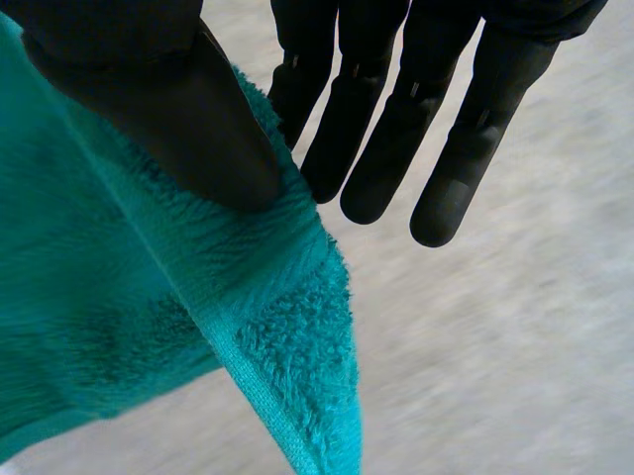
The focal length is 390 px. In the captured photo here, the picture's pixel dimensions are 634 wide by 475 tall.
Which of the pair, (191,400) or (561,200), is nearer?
(191,400)

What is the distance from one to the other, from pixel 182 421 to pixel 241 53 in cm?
54.0

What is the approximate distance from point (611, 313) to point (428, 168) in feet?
1.40

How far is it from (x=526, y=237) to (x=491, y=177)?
0.12 m

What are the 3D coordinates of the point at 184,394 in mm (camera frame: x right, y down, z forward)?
(-183, 227, 551)

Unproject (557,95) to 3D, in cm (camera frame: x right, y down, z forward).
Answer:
(42.6, -24.3, 67.6)

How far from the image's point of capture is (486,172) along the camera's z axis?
647 millimetres

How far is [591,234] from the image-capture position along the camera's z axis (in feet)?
2.24

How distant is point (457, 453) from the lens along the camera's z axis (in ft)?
2.05

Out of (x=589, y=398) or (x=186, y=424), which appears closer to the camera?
(x=186, y=424)

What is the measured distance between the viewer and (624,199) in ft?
2.29

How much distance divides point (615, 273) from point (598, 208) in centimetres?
12.1

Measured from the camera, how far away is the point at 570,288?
67.1 cm

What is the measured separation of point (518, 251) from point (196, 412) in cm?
56.8

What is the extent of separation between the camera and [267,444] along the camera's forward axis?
0.57 meters

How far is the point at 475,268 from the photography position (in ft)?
2.10

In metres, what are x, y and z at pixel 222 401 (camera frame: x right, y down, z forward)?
(-0.132, 0.241, 0.561)

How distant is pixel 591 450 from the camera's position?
67.1 cm

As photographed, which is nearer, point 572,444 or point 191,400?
point 191,400

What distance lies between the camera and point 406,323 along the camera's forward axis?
0.61 metres

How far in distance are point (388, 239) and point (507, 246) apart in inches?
8.31
